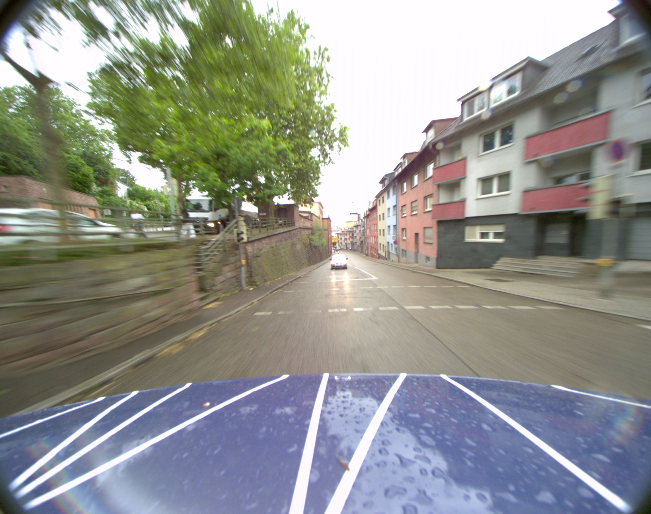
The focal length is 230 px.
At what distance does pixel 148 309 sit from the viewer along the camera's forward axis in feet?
15.7

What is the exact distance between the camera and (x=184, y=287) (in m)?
5.88

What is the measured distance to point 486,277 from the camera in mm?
12563

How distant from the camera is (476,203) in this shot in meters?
14.7

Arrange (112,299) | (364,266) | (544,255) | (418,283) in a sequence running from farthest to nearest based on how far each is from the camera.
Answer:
(364,266)
(544,255)
(418,283)
(112,299)

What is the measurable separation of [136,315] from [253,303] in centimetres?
427

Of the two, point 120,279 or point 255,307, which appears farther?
point 255,307

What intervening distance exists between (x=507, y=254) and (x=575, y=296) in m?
7.05

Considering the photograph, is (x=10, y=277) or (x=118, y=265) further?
(x=118, y=265)

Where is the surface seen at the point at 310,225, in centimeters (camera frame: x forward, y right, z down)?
(3982, -289, -603)

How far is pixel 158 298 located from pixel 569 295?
464 inches

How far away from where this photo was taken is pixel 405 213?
1096 inches

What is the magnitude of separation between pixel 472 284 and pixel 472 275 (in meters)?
3.42

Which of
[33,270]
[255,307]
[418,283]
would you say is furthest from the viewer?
[418,283]

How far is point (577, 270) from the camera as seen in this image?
10462mm

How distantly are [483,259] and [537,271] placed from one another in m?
3.31

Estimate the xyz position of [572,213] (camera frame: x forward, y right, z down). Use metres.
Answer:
(11.43, 12.30, -2.32)

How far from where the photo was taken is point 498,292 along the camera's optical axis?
8765 mm

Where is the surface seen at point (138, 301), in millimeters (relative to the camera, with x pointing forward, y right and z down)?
(4439, -3659, 809)

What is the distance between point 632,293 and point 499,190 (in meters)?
8.62

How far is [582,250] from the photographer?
11.6m

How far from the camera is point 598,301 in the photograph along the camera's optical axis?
651 cm

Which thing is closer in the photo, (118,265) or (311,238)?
(118,265)
